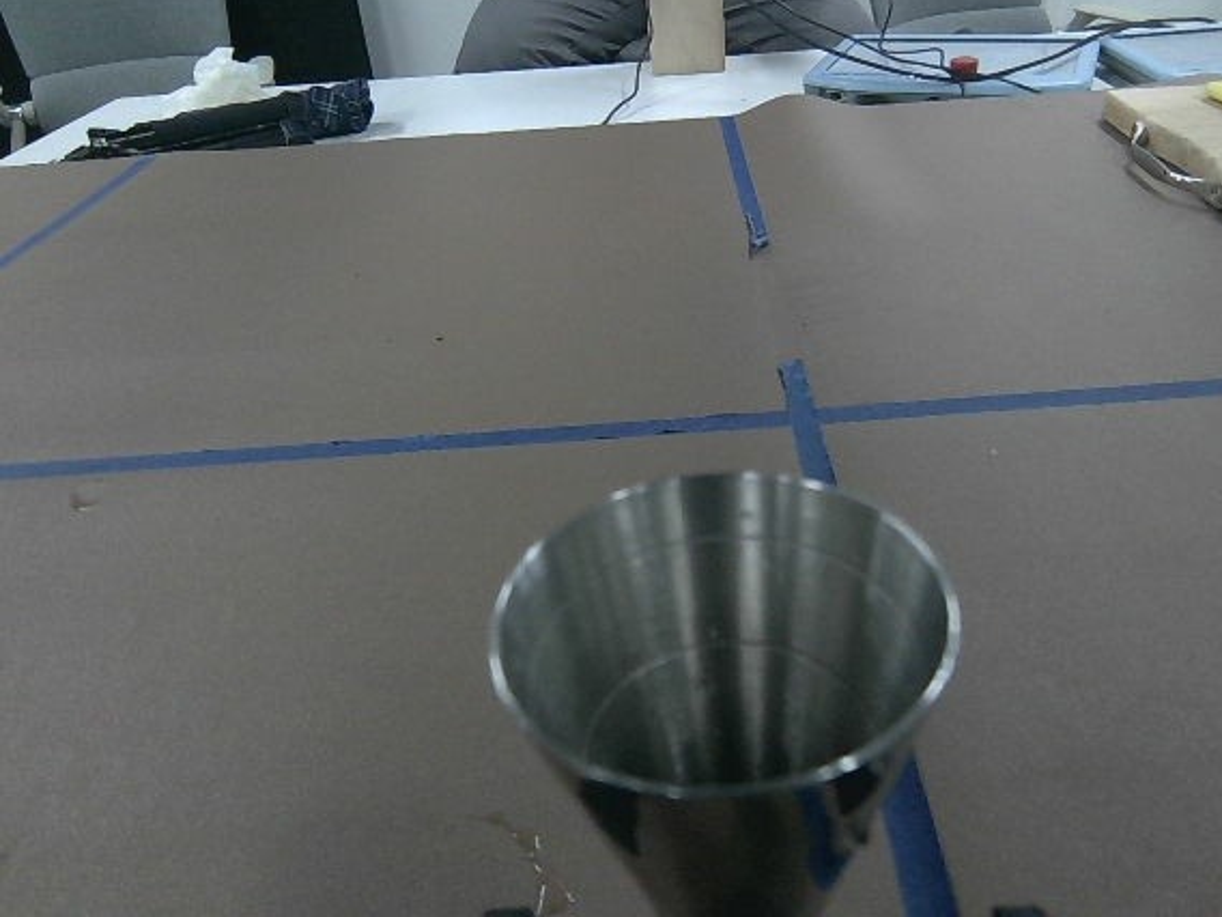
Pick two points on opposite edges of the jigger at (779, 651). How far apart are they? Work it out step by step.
True size ≈ 4.6 cm
Opposite edges: (581, 798), (925, 545)
Size in pixels = √((925 − 581)² + (798 − 545)²) = 427 px
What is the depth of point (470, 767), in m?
0.234
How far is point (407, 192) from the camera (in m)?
0.600
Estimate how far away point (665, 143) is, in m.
0.654
